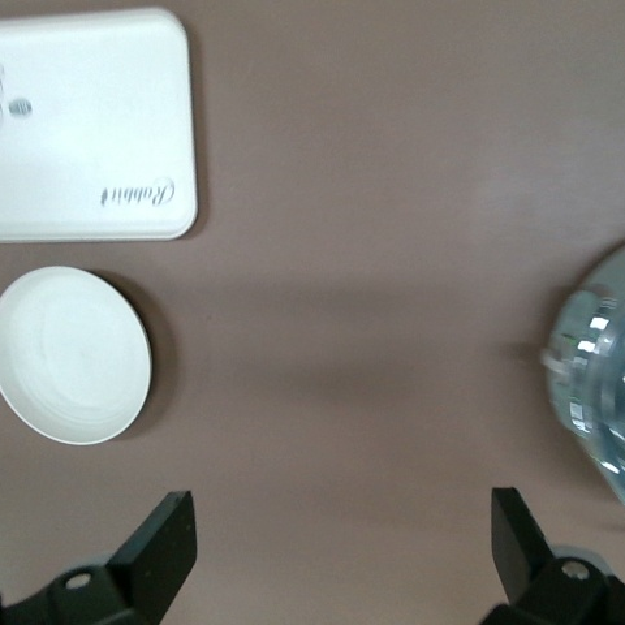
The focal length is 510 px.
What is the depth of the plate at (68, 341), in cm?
58.8
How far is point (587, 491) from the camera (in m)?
0.492
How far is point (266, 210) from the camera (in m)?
0.507
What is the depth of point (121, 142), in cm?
51.9
